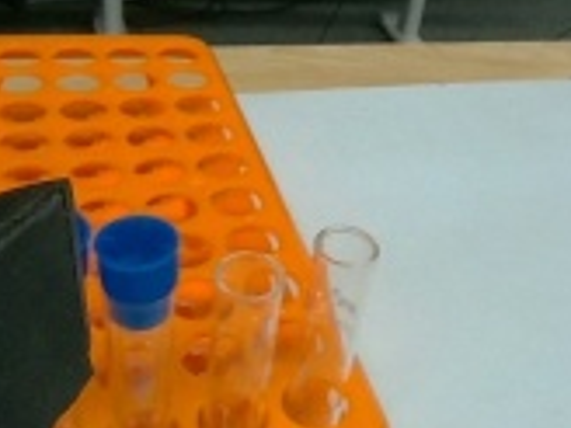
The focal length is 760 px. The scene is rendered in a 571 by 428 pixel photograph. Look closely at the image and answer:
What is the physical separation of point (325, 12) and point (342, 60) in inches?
63.71

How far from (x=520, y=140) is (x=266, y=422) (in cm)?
28.5

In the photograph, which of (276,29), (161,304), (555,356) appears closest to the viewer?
(161,304)

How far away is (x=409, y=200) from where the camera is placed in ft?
1.206

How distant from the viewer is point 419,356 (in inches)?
11.33

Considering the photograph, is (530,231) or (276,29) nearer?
(530,231)

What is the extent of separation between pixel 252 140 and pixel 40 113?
0.274ft

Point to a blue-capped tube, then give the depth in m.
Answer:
(134, 325), 0.160 m

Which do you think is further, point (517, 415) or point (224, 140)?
point (224, 140)

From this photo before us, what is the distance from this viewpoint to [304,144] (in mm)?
396

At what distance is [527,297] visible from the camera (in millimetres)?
320

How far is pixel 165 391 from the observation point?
0.590ft

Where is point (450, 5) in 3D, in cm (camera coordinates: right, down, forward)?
(50.3, -63.4, 222.8)

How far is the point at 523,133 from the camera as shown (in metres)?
0.435

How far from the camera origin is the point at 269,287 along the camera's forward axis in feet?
0.566

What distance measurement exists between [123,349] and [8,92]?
7.24 inches

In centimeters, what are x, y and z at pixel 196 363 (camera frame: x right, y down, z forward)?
(-2.4, 4.2, 21.9)

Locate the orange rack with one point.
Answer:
(179, 214)

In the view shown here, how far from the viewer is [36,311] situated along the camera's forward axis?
82 mm
